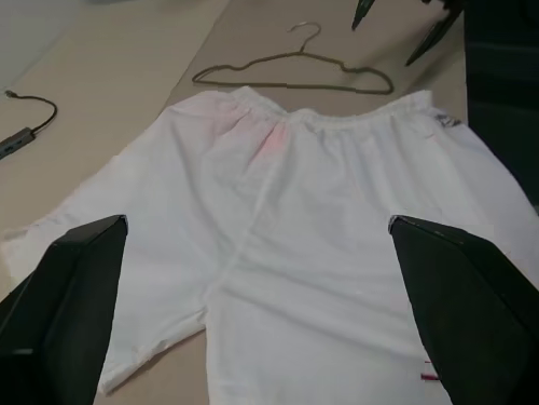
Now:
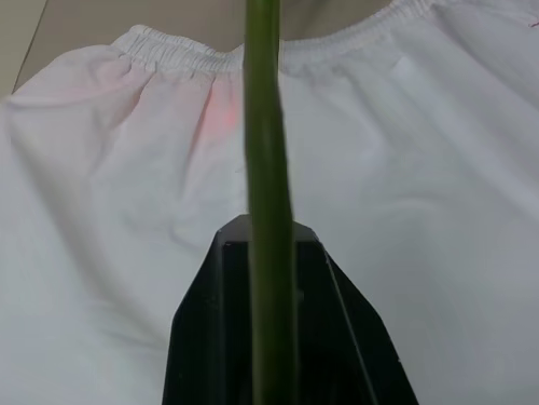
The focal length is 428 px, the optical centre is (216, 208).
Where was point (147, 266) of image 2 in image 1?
[219, 197]
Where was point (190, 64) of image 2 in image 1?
[267, 113]
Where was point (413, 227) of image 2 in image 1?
[340, 210]
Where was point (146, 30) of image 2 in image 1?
[250, 90]
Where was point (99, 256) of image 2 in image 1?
[199, 188]
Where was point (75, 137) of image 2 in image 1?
[200, 134]
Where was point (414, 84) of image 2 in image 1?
[369, 151]
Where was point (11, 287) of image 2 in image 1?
[154, 193]
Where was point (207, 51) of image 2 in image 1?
[278, 108]
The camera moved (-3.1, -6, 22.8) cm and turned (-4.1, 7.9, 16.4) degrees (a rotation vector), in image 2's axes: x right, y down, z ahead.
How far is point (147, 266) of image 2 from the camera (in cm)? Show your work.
Match in image 1: (219, 197)
Lens distortion: small
Corrected for the turn = (219, 197) rotated by (4.1, -7.9, -16.4) degrees = (153, 174)
Shift in y = 174 − 266 = -92 px
Pixels from centre = 174 − 208 = -34 px
Depth = (focal length × move down − pixels from centre × move ahead) / shift = (428 × (-6) − (-34) × 22.8) / (-92) = (-2568 − (-775.2)) / (-92) = -1792.8 / (-92) = 19.5 cm
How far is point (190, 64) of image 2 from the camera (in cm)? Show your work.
Match in image 1: (267, 113)
Lens distortion: small
Corrected for the turn = (267, 113) rotated by (4.1, -7.9, -16.4) degrees = (175, 79)
Shift in x = 175 − 190 = -15 px
Pixels from centre = 175 − 216 = -41 px
Depth = (focal length × move right − pixels from centre × move ahead) / shift = (428 × (-3.1) − (-41) × 22.8) / (-15) = (-1326.8 − (-934.8)) / (-15) = -392 / (-15) = 26.1 cm
